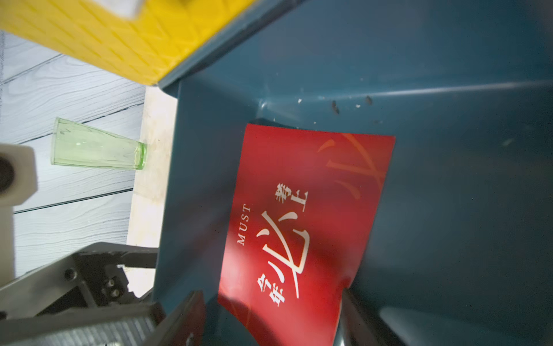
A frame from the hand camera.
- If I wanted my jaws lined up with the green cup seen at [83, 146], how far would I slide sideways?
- 13.8in to the left.
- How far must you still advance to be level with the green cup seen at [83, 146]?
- Roughly 10.9in.
